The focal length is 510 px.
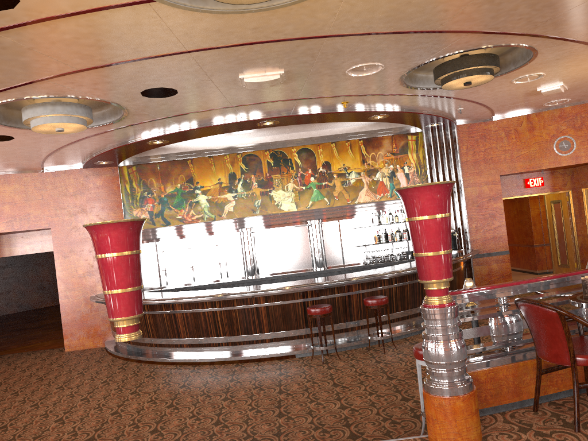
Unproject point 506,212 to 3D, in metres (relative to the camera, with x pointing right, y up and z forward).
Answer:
(5.90, 0.43, 14.17)

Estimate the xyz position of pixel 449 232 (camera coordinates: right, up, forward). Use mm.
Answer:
(975, -29, 3186)

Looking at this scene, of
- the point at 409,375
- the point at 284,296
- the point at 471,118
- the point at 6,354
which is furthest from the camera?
the point at 6,354

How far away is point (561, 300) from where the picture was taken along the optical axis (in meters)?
3.81

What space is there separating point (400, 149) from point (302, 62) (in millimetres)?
5492

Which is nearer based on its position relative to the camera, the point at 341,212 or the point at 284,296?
the point at 284,296

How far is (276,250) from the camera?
10631 mm

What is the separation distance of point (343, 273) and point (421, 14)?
6.36 metres

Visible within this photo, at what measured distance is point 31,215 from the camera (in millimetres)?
9884

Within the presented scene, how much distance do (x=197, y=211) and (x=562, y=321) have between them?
26.8 ft

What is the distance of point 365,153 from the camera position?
1048 cm

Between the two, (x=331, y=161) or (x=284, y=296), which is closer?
(x=284, y=296)

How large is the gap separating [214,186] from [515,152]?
19.9 ft

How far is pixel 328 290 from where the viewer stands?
753 centimetres

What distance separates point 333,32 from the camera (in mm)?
4693

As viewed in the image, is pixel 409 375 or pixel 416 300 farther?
pixel 416 300

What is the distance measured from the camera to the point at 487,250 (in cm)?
1023

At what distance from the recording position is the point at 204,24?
13.8ft

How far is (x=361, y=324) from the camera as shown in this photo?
7.69 meters

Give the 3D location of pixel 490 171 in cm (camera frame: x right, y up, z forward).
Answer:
(394, 113, 1024)

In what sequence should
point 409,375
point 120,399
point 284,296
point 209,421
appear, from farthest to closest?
point 284,296 → point 120,399 → point 409,375 → point 209,421

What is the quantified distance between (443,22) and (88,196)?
7733 mm

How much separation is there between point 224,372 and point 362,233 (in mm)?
4729
